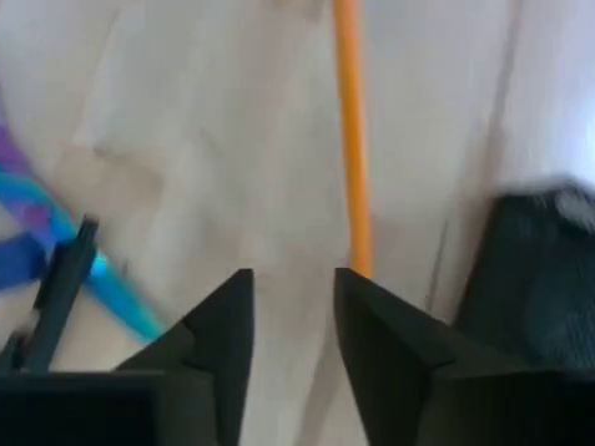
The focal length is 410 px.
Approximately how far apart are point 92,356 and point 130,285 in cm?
3.2

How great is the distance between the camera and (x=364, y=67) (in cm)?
20.0

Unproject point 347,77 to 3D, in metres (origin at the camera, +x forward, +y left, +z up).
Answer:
(0.198, -0.023, 0.070)

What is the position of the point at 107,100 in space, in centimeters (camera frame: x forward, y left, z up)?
(16.9, 8.2, 5.3)

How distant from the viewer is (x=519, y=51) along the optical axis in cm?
22.3

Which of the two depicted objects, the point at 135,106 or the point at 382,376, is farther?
the point at 135,106

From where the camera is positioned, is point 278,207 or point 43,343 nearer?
point 43,343

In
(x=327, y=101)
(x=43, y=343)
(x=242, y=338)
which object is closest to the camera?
(x=242, y=338)

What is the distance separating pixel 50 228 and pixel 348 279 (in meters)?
0.12

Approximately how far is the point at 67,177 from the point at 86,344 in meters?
0.07

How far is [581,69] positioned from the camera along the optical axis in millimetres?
232

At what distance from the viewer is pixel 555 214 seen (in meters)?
0.20

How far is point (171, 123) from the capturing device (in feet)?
0.57

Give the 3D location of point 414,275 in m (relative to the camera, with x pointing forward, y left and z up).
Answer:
(0.199, -0.055, -0.025)

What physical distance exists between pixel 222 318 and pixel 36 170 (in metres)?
0.13

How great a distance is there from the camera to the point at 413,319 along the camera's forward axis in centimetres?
7.9

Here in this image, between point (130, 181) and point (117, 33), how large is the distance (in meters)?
0.07

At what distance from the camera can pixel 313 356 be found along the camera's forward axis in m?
0.18

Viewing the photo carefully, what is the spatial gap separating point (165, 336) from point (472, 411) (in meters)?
0.05

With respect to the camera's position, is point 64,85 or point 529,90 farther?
point 529,90

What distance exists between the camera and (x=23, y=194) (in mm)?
151

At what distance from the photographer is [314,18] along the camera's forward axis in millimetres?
196

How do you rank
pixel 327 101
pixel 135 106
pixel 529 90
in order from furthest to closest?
pixel 529 90, pixel 327 101, pixel 135 106
